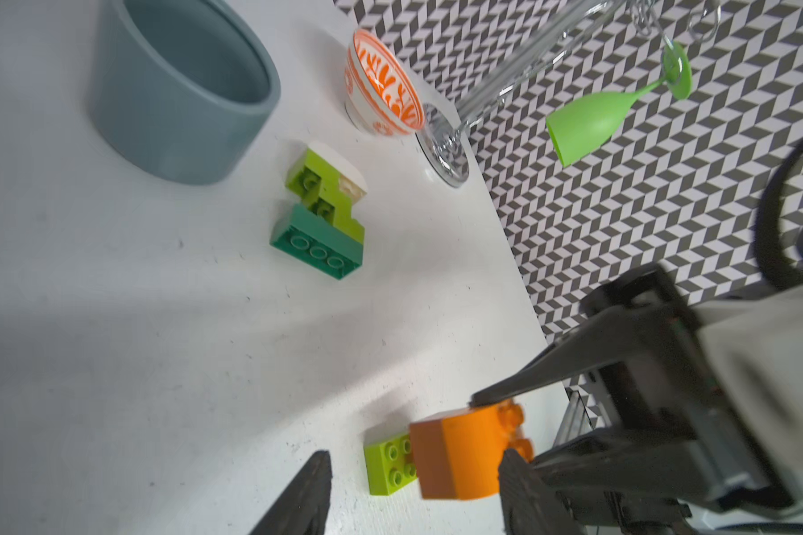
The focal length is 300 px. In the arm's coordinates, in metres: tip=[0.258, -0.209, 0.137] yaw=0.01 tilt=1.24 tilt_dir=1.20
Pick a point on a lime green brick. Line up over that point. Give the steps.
Lime green brick: at (391, 469)
Spot straight below the gripper: (240, 478)
Error right in the image ≈ 0.097 m
Error up in the image ≈ 0.008 m
Image right, in the arm's axes = (cos(yaw), sin(yaw)) = (cos(0.01), sin(0.01)) = (1.000, 0.010)
Image up, in the arm's axes = (-sin(yaw), cos(yaw)) = (-0.010, 1.000)
Move = error right × image right + error up × image up = 0.097 × (1.000, 0.010) + 0.008 × (-0.010, 1.000) = (0.097, 0.009) m
Goal = tip + move = (0.258, -0.209) + (0.097, 0.009) = (0.355, -0.200) m
Distance to move = √(0.097² + 0.009²) = 0.097 m
Lined up before moving (within 0.02 m)? 0.097 ≥ 0.02, so no
